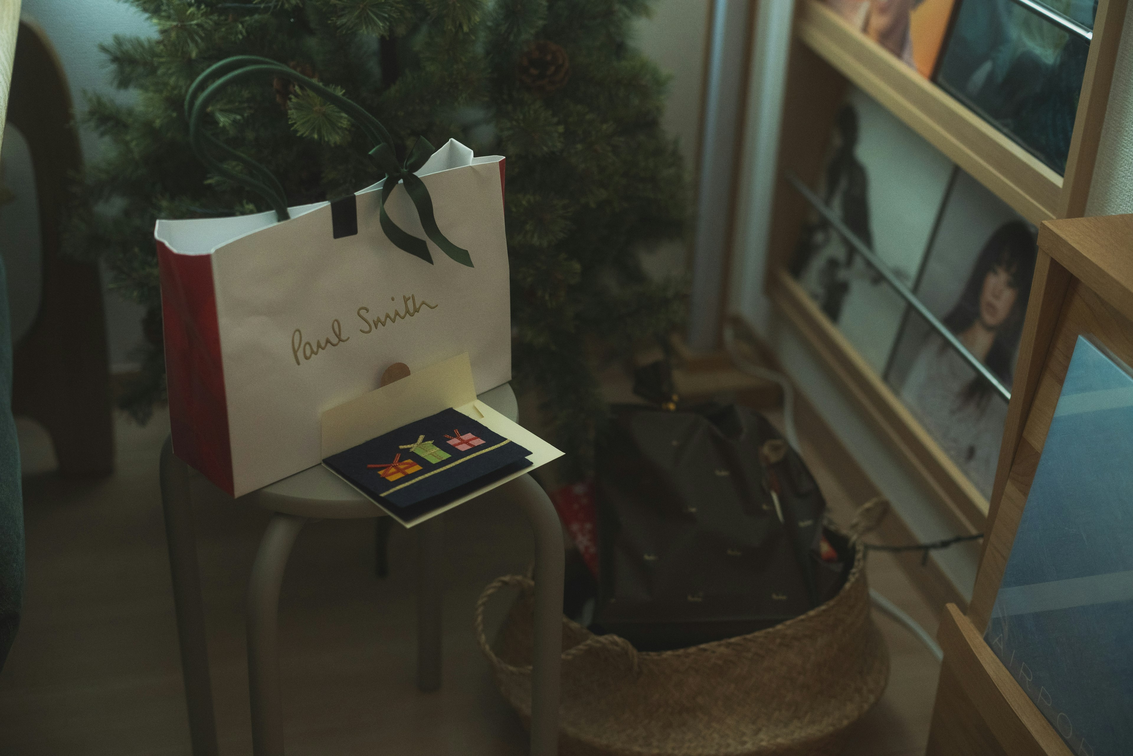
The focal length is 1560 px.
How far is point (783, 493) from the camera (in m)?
1.925
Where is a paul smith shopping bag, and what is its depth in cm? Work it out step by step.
Pixel: (324, 299)
Endpoints: (171, 401), (501, 184)
Span in the image = √((501 − 171)² + (401 − 184)²) = 395 px
Physical span ≈ 37.8 cm
Distance from the camera = focal length × physical span ÷ span in the image = 1560 × 37.8 ÷ 395 = 149.3 cm
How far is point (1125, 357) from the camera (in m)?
1.480
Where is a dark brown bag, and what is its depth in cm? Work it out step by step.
Pixel: (706, 528)
Endpoints: (609, 431), (799, 614)
Span in the image = √((799 − 609)² + (614 − 431)²) = 264 px
Physical span ≈ 31.6 cm
Distance from the camera = focal length × physical span ÷ span in the image = 1560 × 31.6 ÷ 264 = 186.7 cm
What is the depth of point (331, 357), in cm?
149.8
